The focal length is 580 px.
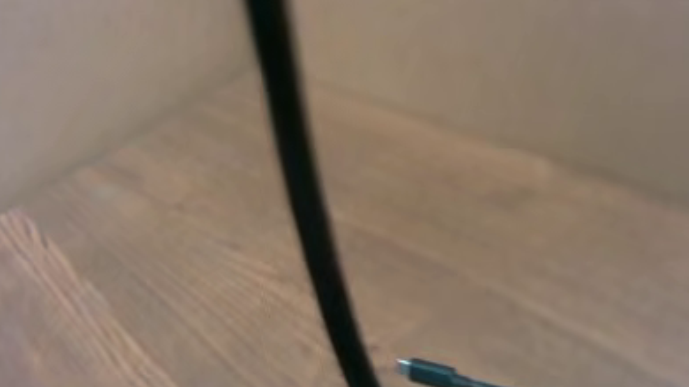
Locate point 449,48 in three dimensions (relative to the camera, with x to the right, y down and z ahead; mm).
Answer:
(104, -141, 570)

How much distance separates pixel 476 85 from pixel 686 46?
203 mm

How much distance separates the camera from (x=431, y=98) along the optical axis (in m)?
0.627

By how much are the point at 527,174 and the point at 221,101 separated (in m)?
0.459

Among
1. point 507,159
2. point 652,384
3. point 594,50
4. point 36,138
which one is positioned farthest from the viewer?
point 36,138

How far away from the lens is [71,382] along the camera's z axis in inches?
18.02

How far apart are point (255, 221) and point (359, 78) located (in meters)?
0.243

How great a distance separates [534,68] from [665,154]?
13.1 centimetres

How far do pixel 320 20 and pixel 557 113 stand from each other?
1.067 feet

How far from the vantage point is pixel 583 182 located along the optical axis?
501 mm

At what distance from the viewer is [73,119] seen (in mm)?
743

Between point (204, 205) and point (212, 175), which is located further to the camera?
point (212, 175)

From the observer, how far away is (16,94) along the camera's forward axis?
69.4cm

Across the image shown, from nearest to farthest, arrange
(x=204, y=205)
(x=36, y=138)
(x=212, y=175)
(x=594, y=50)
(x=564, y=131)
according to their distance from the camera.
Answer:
(x=594, y=50), (x=564, y=131), (x=204, y=205), (x=212, y=175), (x=36, y=138)

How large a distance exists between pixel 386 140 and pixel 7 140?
0.450 meters

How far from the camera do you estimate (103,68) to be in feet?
2.467

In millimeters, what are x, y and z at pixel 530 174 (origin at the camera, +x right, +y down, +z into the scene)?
(174, -18, 530)

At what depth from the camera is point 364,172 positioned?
23.42 inches

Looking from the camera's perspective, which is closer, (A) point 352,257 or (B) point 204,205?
(A) point 352,257

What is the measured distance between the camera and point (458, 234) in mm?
487

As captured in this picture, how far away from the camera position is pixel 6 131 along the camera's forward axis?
697 mm

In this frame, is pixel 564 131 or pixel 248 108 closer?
pixel 564 131

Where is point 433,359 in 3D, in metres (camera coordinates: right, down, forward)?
(0.063, 0.116, 0.392)
